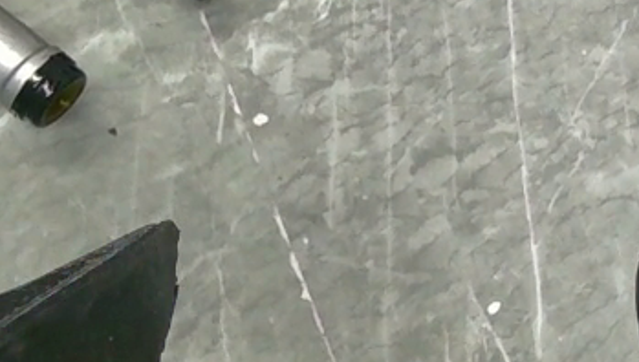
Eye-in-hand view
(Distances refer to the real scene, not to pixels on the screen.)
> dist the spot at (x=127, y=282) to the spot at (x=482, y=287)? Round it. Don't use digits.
twenty-seven centimetres
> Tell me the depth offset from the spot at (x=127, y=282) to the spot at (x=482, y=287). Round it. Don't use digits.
twenty-five centimetres
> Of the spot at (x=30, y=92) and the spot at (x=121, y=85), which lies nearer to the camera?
the spot at (x=30, y=92)
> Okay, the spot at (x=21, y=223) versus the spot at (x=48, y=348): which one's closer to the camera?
the spot at (x=48, y=348)
